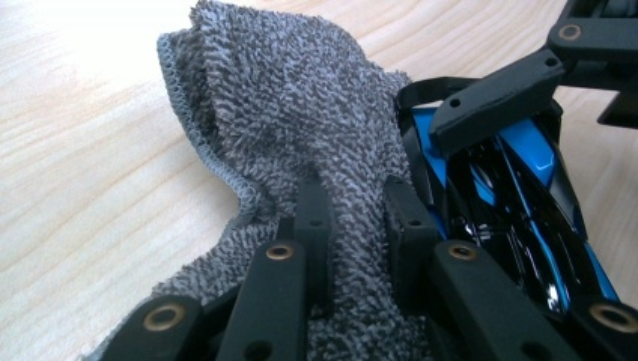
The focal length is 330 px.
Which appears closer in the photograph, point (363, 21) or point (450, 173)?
point (450, 173)

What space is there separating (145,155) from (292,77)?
74 millimetres

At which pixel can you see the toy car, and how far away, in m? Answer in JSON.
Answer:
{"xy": [518, 196], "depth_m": 0.105}

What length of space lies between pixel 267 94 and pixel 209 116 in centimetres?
2.0

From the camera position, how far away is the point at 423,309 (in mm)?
75

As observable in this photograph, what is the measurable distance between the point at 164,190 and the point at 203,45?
0.197 feet

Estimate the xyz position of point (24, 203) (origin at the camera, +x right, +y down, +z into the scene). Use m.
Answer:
(-0.099, 0.008, 0.109)

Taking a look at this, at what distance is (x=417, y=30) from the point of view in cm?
19.0

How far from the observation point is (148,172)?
4.79 inches

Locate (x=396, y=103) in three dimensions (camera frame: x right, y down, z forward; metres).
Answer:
(0.027, -0.027, 0.113)

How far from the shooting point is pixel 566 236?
99mm

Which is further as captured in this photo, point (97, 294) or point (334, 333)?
point (97, 294)

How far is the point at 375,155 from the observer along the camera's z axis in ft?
0.284

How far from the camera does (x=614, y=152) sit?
17.0 centimetres

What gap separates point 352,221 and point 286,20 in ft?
0.199

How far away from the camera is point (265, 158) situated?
89 mm

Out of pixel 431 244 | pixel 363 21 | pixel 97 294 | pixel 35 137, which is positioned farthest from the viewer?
pixel 363 21

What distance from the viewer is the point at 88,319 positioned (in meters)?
0.097
